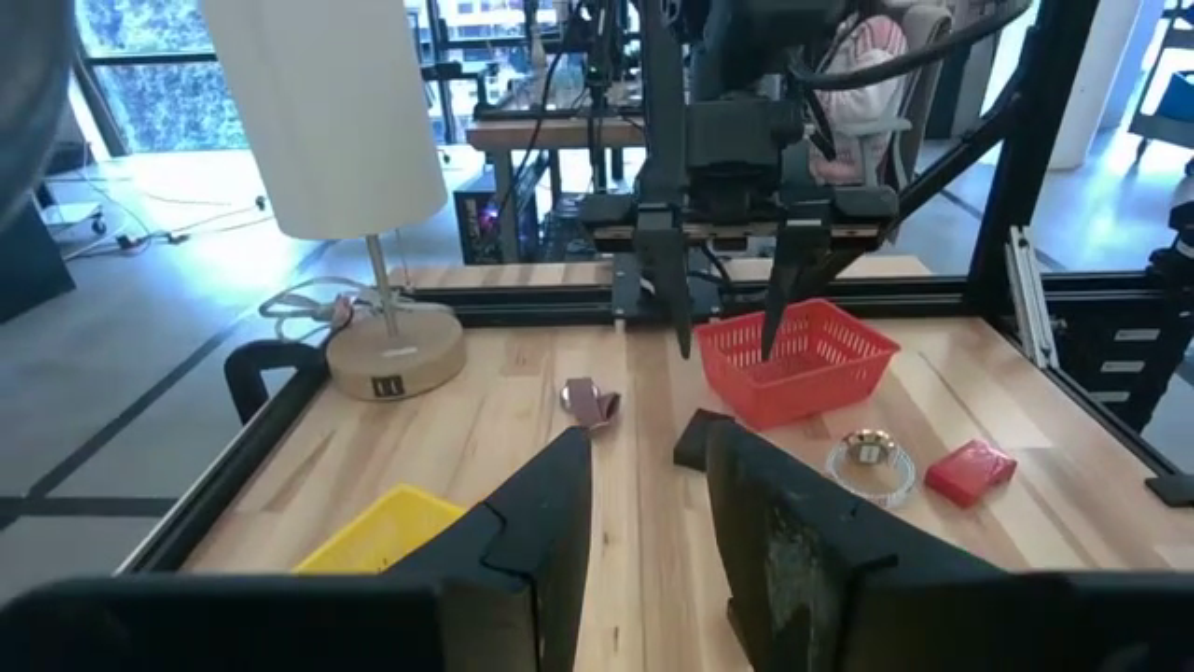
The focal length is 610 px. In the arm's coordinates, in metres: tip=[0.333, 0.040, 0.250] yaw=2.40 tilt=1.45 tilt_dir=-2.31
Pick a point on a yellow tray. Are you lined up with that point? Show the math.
Yellow tray: at (407, 516)
Spot straight below the gripper: below the image
Offset right in the image ≈ -0.152 m
Offset up in the image ≈ 0.218 m
Image right, in the arm's axes = (cos(yaw), sin(yaw)) = (cos(2.40), sin(2.40)) = (-0.737, 0.675)
Image up, in the arm's axes = (-sin(yaw), cos(yaw)) = (-0.675, -0.737)
Move = offset right × image right + offset up × image up = -0.152 × (-0.737, 0.675) + 0.218 × (-0.675, -0.737) = (-0.035, -0.263) m
Goal = tip + move = (0.333, 0.040) + (-0.035, -0.263) = (0.298, -0.223) m
Length of the move = √((-0.035)² + (-0.263)²) = 0.265 m
Lined up (within 0.02 m)? 0.265 ≥ 0.02, so no
